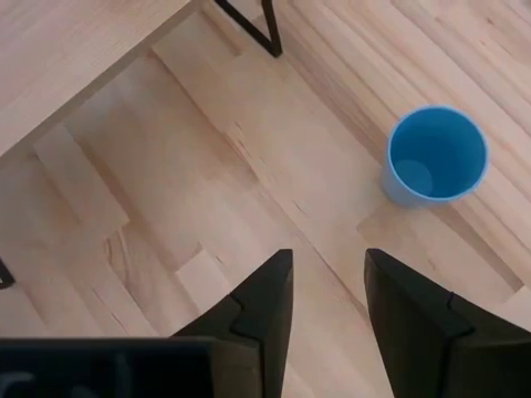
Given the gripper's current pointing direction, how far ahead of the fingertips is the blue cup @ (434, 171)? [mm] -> 266 millimetres
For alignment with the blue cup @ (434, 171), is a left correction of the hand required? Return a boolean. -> False
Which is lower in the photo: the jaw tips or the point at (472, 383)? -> The point at (472, 383)
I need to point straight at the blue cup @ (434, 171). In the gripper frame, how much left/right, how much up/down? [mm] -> 129 millimetres right; 47 millimetres down
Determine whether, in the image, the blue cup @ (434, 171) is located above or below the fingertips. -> Above
